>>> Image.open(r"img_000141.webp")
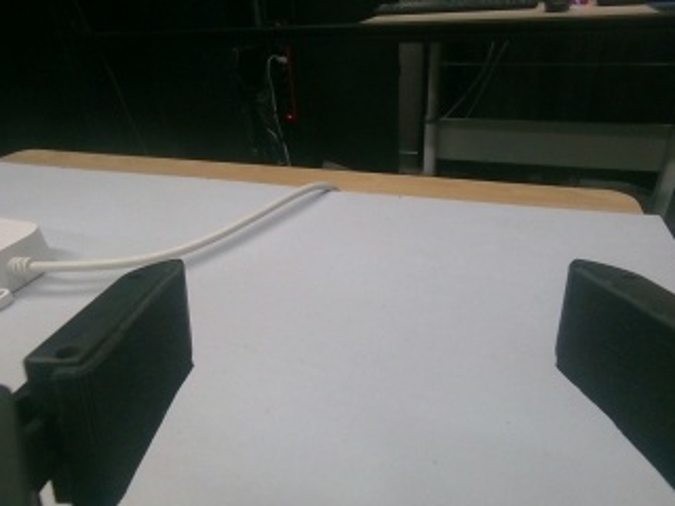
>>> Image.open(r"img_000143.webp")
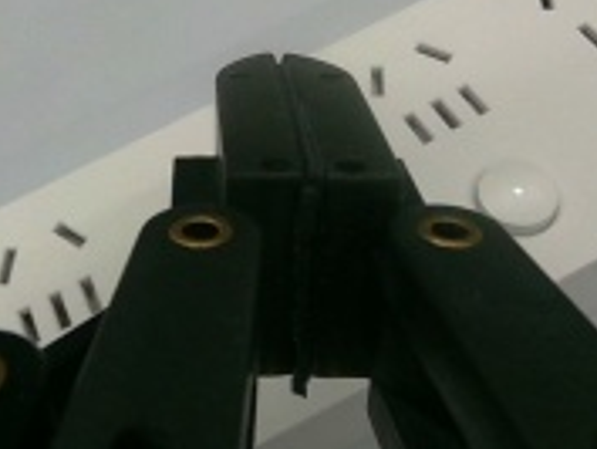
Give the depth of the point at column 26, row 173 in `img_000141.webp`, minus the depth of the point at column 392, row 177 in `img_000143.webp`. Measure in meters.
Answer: 0.43
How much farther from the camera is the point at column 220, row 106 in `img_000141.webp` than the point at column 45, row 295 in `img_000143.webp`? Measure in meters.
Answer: 1.49
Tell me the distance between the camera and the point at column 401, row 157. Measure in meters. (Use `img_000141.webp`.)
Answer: 1.98
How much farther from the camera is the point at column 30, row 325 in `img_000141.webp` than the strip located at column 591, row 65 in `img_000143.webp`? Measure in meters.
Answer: 0.11
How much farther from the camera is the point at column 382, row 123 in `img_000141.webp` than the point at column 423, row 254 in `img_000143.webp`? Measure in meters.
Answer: 2.04
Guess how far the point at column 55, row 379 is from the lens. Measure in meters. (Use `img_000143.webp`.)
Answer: 0.07
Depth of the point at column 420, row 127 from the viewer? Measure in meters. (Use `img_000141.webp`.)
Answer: 1.86
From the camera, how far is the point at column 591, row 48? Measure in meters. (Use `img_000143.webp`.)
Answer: 0.16
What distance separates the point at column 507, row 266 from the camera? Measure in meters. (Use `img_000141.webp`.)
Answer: 0.30
